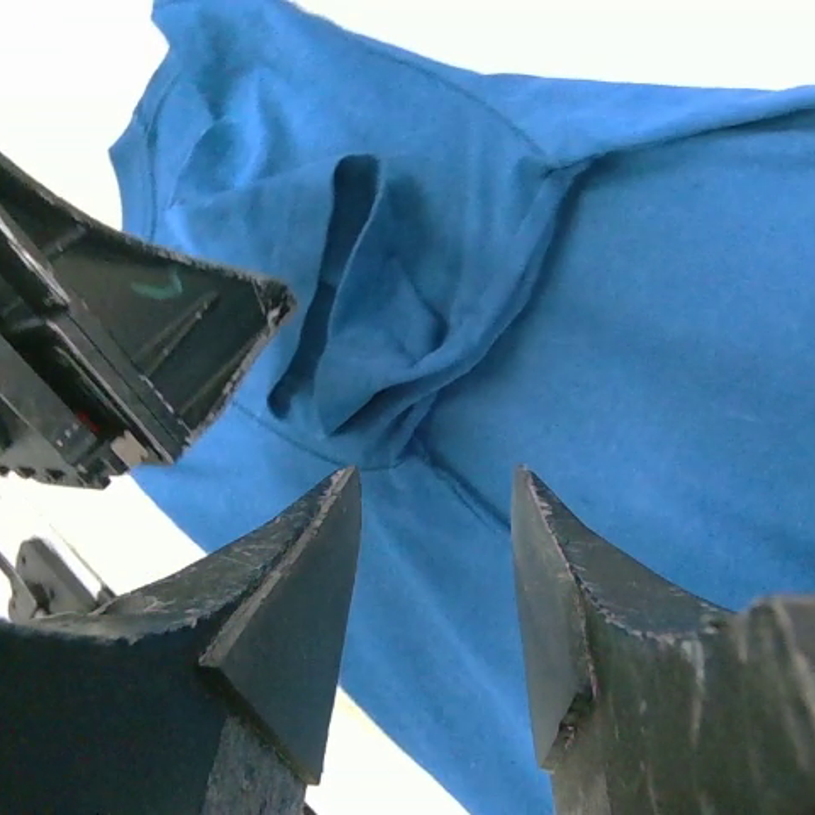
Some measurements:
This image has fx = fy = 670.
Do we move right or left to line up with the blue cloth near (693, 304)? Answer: Right.
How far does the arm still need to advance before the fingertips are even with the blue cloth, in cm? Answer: About 8.1 cm.
